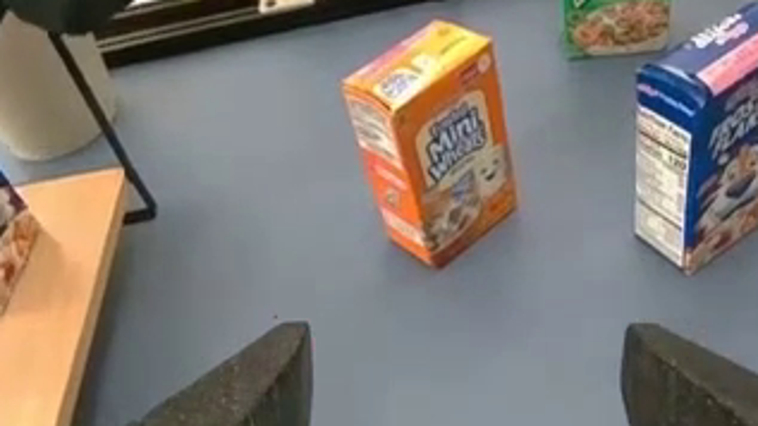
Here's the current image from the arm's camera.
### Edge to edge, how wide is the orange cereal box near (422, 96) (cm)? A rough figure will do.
8 cm

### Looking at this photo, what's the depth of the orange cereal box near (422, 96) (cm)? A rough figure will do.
38 cm

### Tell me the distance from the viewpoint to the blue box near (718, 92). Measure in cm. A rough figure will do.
34 cm

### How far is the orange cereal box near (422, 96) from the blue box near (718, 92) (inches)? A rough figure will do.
5 in

